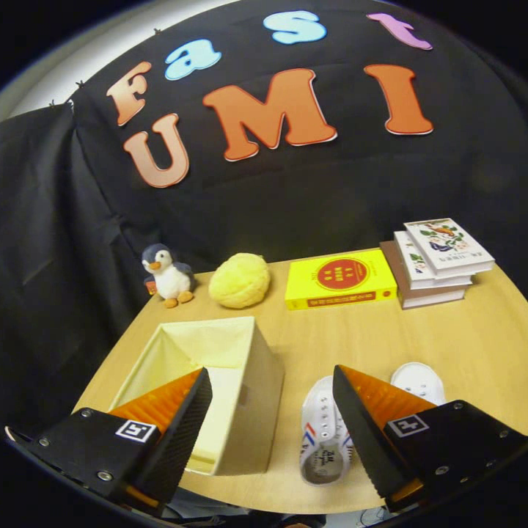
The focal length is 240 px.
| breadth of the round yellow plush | 14.3 cm |
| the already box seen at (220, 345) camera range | 38.5 cm |
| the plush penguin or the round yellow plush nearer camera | the round yellow plush |
